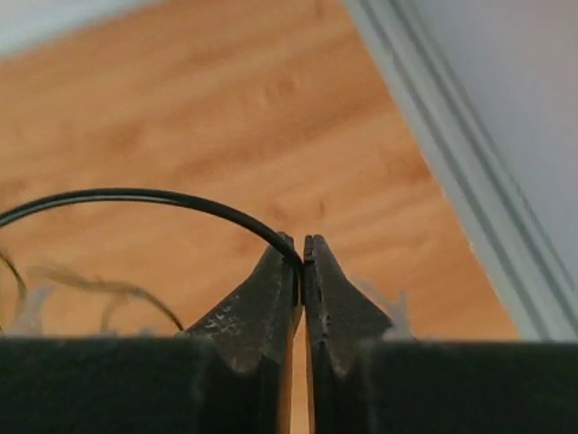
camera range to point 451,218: 17.9 inches
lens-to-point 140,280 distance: 18.3 inches
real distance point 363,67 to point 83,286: 12.6 inches
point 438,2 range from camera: 19.8 inches
